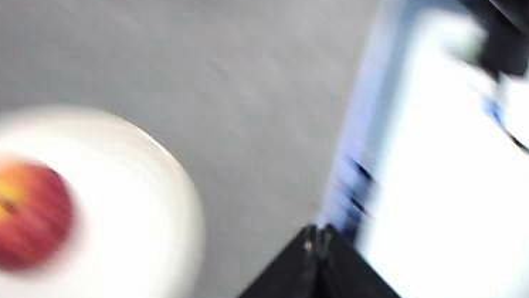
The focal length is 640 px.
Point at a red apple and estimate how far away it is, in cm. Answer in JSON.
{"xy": [19, 213], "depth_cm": 42.2}
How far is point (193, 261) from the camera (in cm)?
46.6
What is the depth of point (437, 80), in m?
0.59
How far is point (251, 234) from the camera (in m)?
0.48
